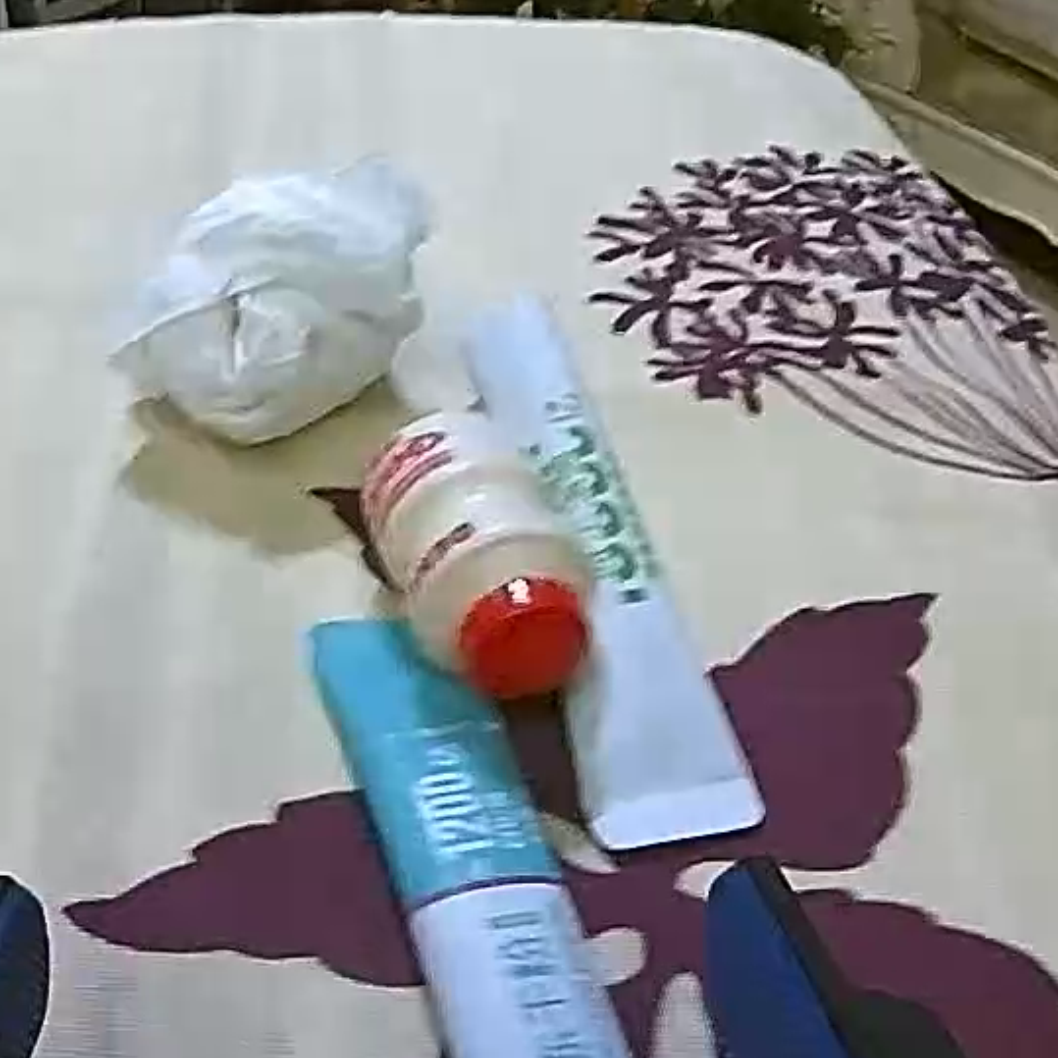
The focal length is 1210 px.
Which horizontal direction does the crumpled white tissue take toward the teal-and-white tube at (517, 964) in this image, right or left?
right
To end up at the white tube at (615, 572), should the crumpled white tissue be nudged left or right?
right
in this photo, which way does the crumpled white tissue have to slide to end up at the red cap at (523, 638): right or left?
right
Against the teal-and-white tube at (517, 964), is the white tube at (615, 572) down or up in the picture?
up
Up or down in the image: which way must the teal-and-white tube at (517, 964) move to reach the crumpled white tissue?
up
width of the crumpled white tissue more than 30 millimetres?
Yes.
Hey, in this wrist-cam shot, is the red cap at (523, 638) down or up from the teal-and-white tube at (517, 964)?
up
